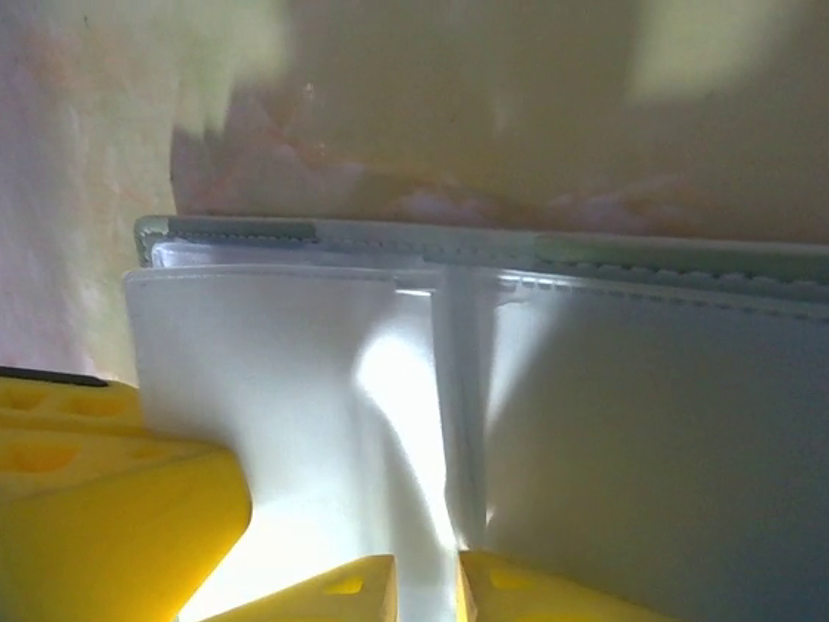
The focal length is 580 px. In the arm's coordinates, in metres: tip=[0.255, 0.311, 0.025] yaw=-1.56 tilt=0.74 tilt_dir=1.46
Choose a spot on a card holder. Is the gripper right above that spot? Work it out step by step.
Card holder: at (708, 443)
Going straight down, the gripper lands at: (440, 569)
Offset right in the image ≈ 0.036 m
Offset up in the image ≈ 0.035 m
Image right, in the arm's axes = (cos(yaw), sin(yaw)) = (cos(-1.56), sin(-1.56)) = (0.011, -1.000)
Image up, in the arm's axes = (-sin(yaw), cos(yaw)) = (1.000, 0.011)
Move = offset right × image right + offset up × image up = 0.036 × (0.011, -1.000) + 0.035 × (1.000, 0.011) = (0.035, -0.036) m
New position = tip + move = (0.255, 0.311) + (0.035, -0.036) = (0.290, 0.275) m
Distance to move = √(0.035² + (-0.036)²) = 0.050 m
Lined up (within 0.02 m)? 0.050 ≥ 0.02, so no
